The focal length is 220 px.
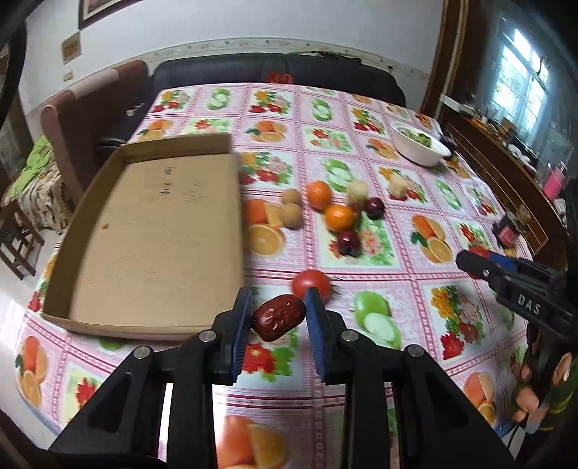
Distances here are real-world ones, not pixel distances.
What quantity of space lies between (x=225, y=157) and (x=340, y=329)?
32.5 cm

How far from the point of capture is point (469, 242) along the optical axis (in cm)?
27.1

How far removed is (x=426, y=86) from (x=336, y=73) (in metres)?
0.788

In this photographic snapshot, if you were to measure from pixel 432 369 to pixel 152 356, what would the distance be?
0.317 ft

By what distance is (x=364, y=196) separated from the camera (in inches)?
10.72

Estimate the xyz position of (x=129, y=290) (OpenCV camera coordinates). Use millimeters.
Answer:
(-148, 54, 182)

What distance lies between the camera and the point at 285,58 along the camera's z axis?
1.143 metres

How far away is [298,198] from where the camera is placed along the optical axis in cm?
27.1

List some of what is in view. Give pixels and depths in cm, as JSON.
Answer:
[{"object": "wrinkled red date", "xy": [277, 316], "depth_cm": 10.6}, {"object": "cardboard tray", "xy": [145, 231], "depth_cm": 22.9}]

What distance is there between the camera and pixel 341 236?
0.234m

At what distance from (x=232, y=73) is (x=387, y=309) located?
155.1 centimetres

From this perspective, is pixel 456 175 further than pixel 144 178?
Yes

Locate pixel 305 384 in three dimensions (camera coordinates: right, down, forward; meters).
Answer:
(0.022, 0.118, 0.149)

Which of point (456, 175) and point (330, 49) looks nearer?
point (456, 175)

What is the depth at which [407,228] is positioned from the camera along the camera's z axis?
27.6 cm

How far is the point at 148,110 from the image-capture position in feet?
3.765

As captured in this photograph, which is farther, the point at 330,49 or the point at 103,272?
the point at 330,49

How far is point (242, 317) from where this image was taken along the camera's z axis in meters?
0.091
